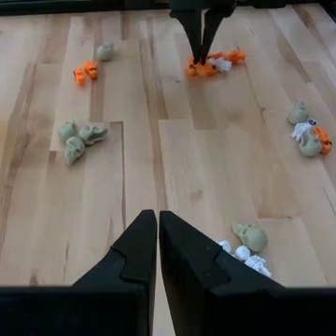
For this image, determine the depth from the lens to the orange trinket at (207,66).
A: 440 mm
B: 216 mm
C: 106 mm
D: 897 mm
A
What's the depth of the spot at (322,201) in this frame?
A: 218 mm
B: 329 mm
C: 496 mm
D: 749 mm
B
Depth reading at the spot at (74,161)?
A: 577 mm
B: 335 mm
B
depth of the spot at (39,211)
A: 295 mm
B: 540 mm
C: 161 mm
A
